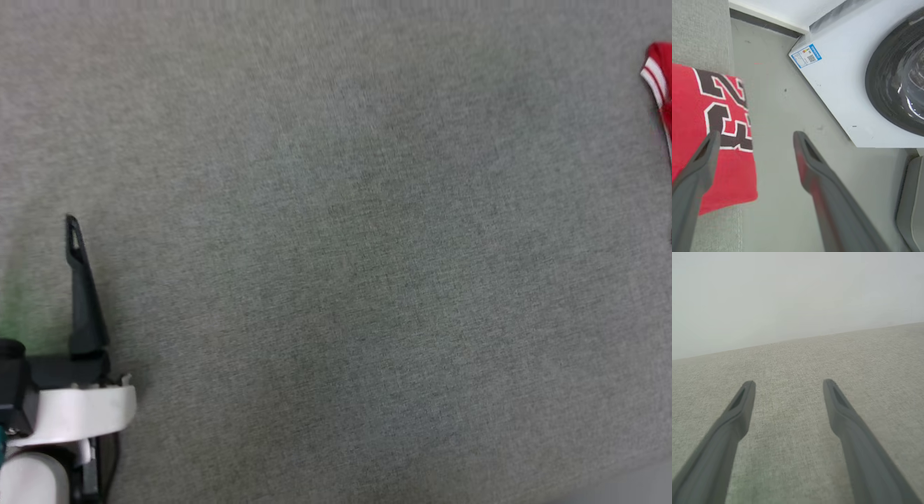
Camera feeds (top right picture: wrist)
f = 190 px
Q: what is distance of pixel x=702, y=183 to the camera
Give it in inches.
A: 2.8 inches
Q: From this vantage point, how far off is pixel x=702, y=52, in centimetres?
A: 16.1 centimetres
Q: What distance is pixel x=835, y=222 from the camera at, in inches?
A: 2.6 inches
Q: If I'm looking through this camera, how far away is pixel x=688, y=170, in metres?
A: 0.070 metres
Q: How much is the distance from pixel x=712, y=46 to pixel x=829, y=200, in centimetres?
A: 17.4 centimetres
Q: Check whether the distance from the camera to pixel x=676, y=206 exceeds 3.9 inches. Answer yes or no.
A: no
